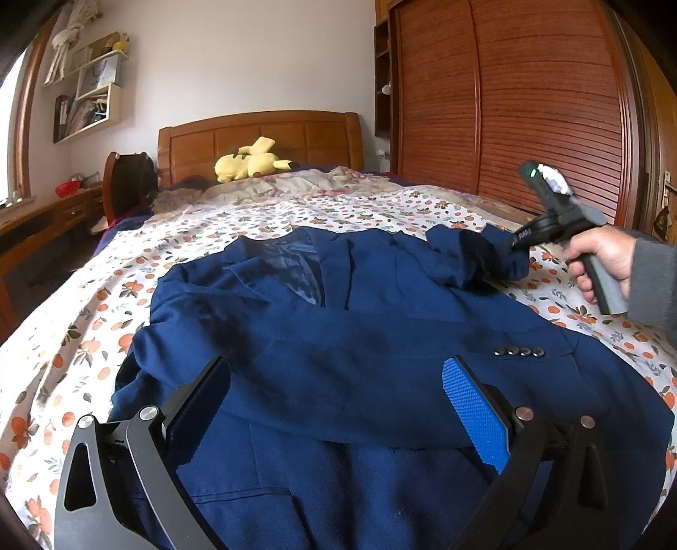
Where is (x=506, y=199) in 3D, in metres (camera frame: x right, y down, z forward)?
(0.686, -0.346, 0.845)

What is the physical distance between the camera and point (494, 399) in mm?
72

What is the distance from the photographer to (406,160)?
1466 mm

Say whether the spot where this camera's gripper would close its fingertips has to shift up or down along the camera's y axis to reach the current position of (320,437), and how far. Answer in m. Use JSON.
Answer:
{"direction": "down", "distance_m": 0.065}

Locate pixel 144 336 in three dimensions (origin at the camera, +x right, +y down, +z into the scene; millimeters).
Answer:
(-197, 53, 211)

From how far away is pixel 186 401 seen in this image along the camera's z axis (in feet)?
0.231

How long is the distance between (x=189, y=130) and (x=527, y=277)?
6.387 feet

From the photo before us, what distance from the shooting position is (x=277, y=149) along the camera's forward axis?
156.6 cm

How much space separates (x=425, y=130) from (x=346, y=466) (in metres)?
1.550

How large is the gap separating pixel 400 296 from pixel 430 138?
1.276 m

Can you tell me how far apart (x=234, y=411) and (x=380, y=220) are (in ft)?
2.034

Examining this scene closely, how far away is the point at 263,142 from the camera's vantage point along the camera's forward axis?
55.87 inches

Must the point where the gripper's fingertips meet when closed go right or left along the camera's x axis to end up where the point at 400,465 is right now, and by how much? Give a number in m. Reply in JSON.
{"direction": "right", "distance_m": 0.040}

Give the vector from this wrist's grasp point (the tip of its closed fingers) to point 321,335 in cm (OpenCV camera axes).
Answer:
(-1.4, 1.5, 12.0)

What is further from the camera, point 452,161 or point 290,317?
point 452,161

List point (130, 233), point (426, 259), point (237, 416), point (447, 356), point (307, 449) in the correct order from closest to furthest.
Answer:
point (307, 449) → point (237, 416) → point (447, 356) → point (426, 259) → point (130, 233)

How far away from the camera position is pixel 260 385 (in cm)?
17.9

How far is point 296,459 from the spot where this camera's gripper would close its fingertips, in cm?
8.0

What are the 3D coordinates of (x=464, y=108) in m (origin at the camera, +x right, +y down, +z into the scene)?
(0.599, -0.826, 0.904)

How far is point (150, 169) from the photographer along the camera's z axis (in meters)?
1.218

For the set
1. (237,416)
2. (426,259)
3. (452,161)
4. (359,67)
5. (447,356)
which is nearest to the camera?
(237,416)

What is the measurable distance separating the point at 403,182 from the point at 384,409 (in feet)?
4.589

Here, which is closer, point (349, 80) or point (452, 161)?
point (452, 161)

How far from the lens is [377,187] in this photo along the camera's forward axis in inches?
50.39

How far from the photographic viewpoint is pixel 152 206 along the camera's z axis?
1065mm

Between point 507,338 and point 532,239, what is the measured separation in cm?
13.5

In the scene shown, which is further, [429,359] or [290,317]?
[290,317]
